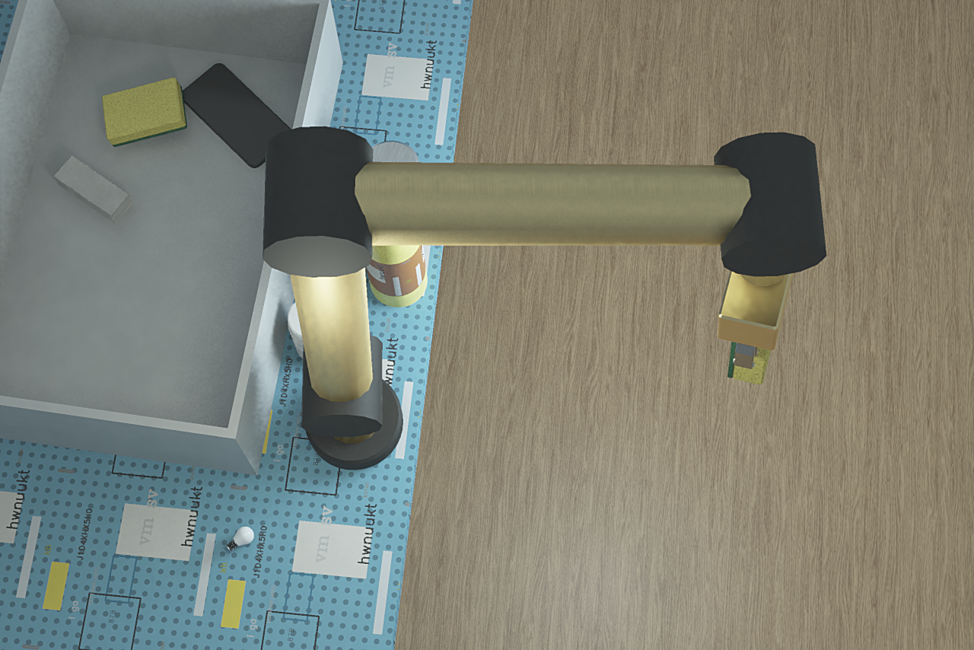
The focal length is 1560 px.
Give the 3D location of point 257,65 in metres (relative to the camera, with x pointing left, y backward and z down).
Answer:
(0.320, -2.182, -0.362)

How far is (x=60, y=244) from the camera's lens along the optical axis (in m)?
2.09

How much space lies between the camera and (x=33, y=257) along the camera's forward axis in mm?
2087

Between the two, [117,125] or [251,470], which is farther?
[117,125]

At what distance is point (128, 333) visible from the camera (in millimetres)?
2048

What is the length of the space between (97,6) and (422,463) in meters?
1.13

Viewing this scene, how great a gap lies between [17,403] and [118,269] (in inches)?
11.64

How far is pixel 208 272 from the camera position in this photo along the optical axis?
2076 millimetres

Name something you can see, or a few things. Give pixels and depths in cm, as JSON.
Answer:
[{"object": "bulb", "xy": [241, 538], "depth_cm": 193.5}, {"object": "phone", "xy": [233, 113], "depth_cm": 214.8}]

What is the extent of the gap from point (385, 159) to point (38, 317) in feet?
1.66

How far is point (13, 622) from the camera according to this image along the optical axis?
1.92 metres

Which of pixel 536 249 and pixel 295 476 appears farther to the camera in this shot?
pixel 536 249

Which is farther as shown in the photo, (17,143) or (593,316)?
(593,316)

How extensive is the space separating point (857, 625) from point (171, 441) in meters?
1.45

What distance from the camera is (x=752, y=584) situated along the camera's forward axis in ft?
9.29

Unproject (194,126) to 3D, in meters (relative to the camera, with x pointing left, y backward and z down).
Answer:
(0.403, -2.151, -0.273)

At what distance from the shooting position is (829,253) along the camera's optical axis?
305.1 centimetres

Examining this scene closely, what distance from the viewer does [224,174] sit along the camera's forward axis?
2.12 meters
